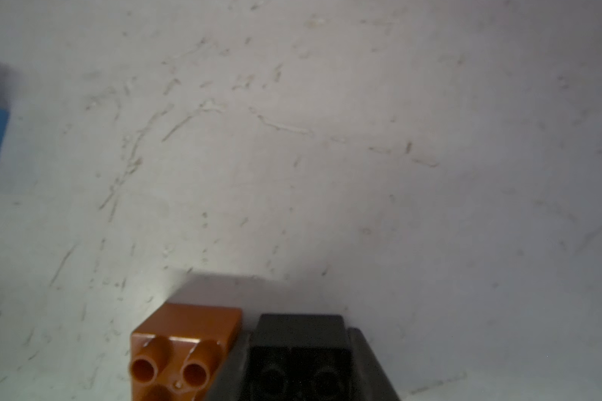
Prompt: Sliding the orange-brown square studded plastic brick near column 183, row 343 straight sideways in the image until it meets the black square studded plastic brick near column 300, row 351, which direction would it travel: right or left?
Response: Right

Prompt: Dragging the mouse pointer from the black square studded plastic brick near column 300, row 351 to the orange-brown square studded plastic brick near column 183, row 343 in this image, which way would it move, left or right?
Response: Left

